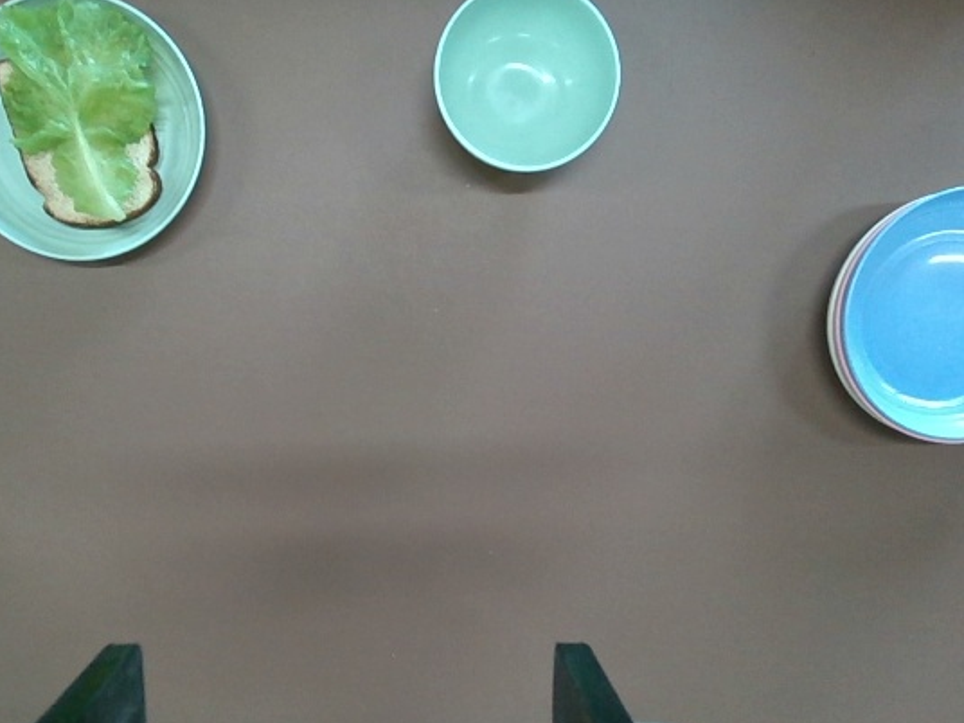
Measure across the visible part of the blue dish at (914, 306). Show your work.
Physical span ≈ 17.0 cm
Edges: (902, 213), (902, 430)
Apparent span = 430 - 213 = 217 px
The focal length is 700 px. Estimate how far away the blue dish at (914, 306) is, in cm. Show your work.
Distance from the camera = focal length × physical span / apparent span = 700 × 17.0 / 217 = 54.8 cm
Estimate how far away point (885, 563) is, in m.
0.599
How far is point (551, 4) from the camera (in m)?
0.511
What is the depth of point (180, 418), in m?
0.576
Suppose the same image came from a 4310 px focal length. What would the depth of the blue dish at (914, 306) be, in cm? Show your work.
Distance from the camera = focal length × physical span / apparent span = 4310 × 17.0 / 217 = 337.6 cm
